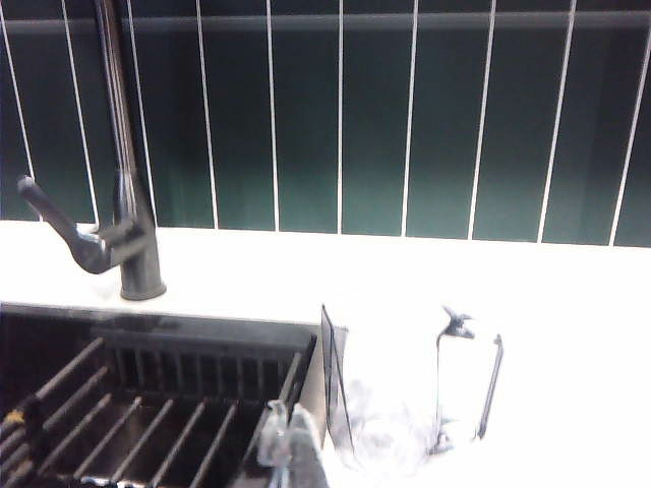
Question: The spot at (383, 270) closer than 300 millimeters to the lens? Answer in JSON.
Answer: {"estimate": false}

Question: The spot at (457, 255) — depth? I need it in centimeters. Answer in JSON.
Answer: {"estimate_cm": 54.0}

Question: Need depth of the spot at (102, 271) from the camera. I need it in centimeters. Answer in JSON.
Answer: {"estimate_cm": 45.2}

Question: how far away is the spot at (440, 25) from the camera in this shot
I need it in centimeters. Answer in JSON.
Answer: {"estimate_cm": 48.2}

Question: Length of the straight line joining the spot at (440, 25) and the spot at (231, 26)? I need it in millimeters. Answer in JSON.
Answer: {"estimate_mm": 223}

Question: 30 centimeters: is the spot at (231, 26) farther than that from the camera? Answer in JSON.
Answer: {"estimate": true}

